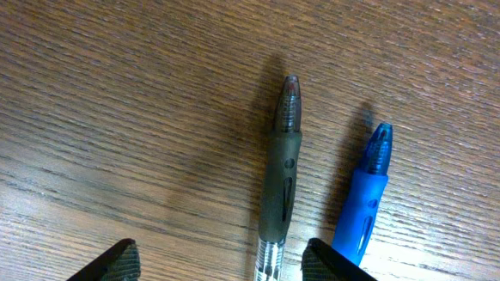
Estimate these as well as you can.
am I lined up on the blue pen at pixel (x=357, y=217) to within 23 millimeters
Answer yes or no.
no

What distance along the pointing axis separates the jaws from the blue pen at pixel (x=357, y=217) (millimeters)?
8

